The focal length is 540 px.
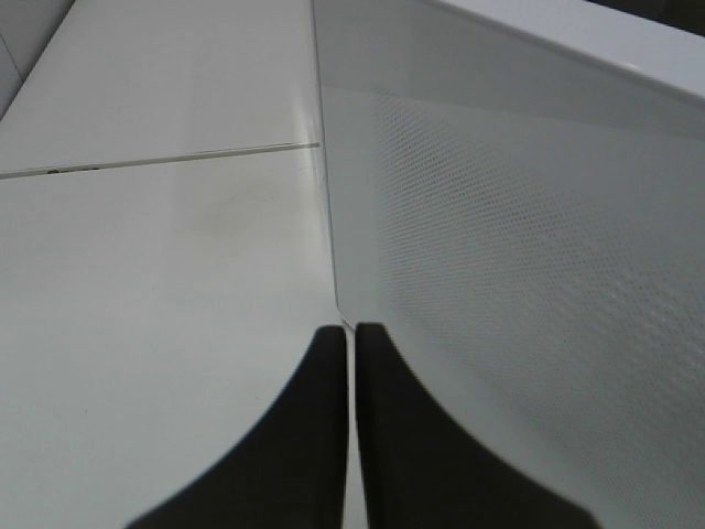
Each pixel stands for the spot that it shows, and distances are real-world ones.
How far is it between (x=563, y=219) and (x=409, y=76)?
8.1 cm

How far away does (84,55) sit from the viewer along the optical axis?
0.747 metres

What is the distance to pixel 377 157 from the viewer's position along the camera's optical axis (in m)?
0.259

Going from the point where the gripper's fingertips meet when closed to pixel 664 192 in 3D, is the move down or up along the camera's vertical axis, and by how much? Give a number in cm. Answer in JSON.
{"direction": "up", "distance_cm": 4.5}

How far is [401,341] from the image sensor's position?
33.2cm

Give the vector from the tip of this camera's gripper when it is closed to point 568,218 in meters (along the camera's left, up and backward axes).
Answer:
(-0.074, 0.039, -0.064)

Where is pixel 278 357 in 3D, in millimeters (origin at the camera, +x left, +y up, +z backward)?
(50, -82, -380)

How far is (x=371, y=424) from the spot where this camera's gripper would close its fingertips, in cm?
3.6

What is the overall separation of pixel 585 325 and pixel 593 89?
0.088 m

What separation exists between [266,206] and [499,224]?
320 millimetres

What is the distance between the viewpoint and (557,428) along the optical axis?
0.799 feet

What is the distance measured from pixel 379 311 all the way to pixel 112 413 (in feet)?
0.606

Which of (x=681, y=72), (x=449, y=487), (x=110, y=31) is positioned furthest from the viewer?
(x=110, y=31)

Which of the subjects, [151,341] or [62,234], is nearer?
[151,341]

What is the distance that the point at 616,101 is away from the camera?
0.500 feet

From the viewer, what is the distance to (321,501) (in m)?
0.061

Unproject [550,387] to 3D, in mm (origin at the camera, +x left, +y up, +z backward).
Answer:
(-85, -63, -234)

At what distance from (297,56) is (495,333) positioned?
573 millimetres

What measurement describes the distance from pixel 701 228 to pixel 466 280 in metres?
0.108

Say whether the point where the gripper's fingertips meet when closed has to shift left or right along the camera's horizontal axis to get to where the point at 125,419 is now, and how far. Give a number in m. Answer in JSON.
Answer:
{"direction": "left", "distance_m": 0.144}

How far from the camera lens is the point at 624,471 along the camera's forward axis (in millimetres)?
221

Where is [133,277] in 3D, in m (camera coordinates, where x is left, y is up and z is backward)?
(0.175, -0.030, -0.442)

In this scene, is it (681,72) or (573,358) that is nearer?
(681,72)

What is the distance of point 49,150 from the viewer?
579 mm

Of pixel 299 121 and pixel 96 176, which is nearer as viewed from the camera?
pixel 96 176

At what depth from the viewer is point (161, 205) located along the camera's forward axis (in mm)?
509

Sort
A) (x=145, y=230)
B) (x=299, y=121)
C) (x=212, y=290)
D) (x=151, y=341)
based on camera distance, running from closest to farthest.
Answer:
(x=151, y=341) < (x=212, y=290) < (x=145, y=230) < (x=299, y=121)
